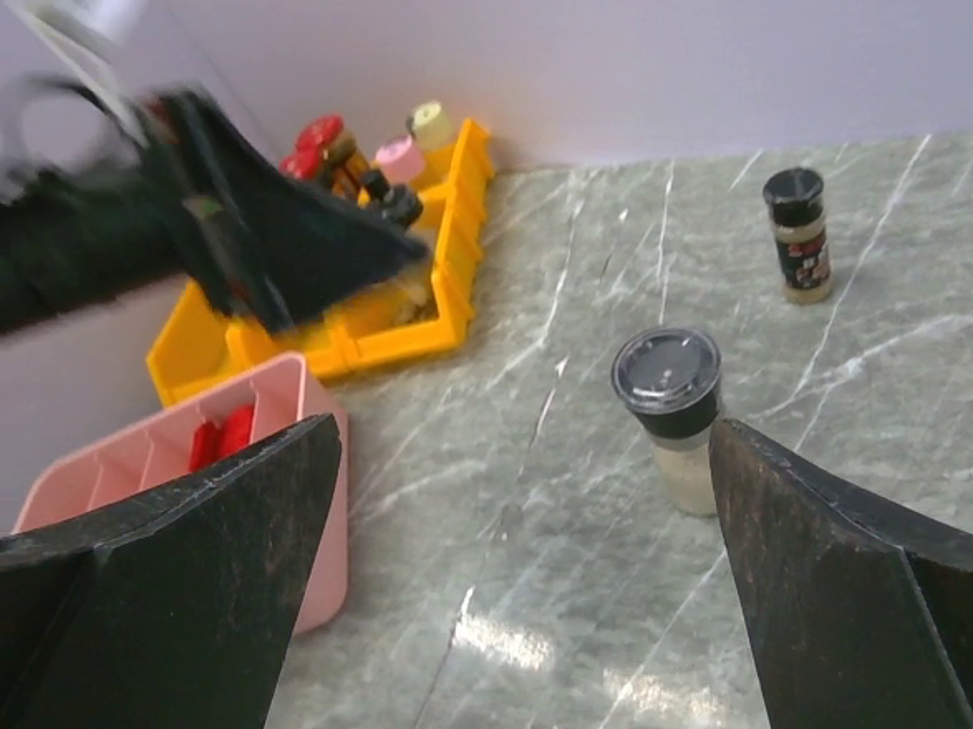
How far off is the spice jar near (793, 191) from the hand's fingertips, in metres? Round it. Use a full sentence. -> The straight-line distance between the gripper tips and the spice jar near (793, 191) is 0.38 m.
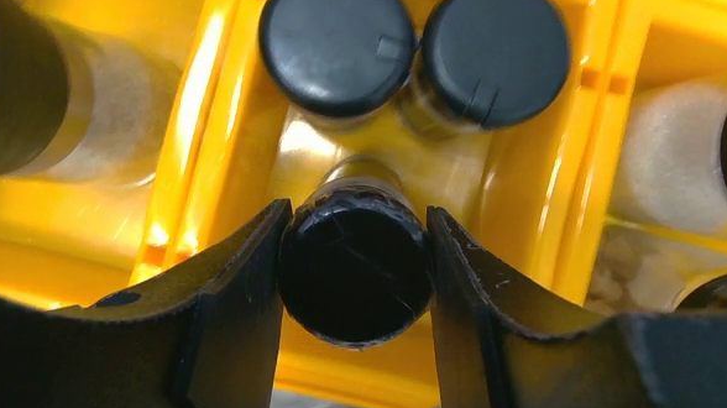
How far off is the black-capped jar near (338, 36) from the hand's fingertips, in metres? Round it. Use a full sentence. -> The straight-line distance between the gripper tips and the black-capped jar near (338, 36) is 0.06 m.
